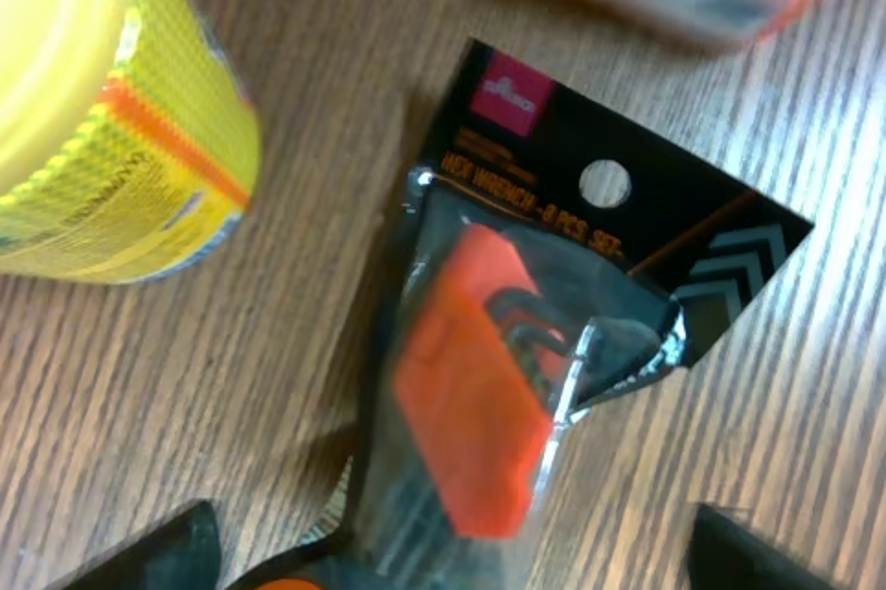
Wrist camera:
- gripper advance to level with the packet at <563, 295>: 4cm
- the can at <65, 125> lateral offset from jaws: left 4cm
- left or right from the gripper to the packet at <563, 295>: right
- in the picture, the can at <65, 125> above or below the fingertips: above
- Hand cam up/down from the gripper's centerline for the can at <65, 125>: up
